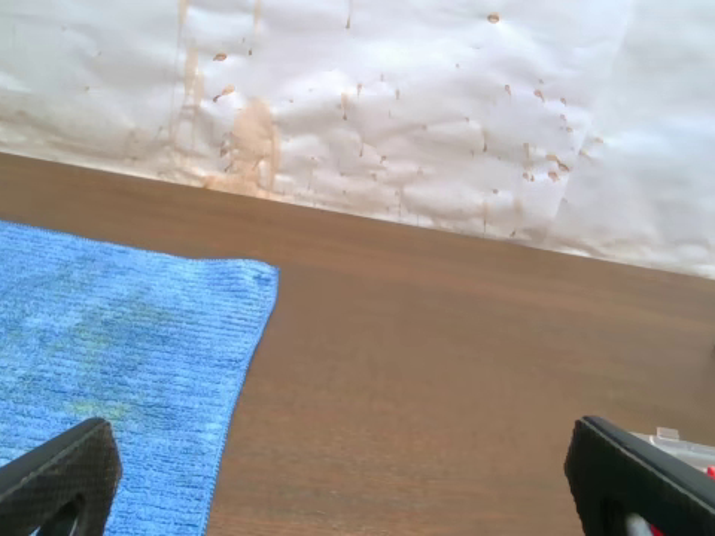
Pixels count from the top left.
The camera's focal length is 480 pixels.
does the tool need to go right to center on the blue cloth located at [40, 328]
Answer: no
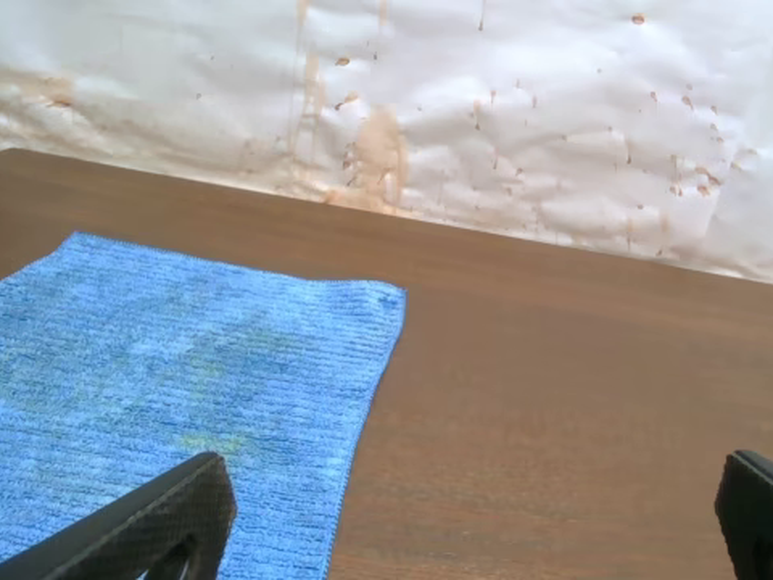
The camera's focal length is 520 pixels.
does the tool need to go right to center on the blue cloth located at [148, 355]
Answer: no
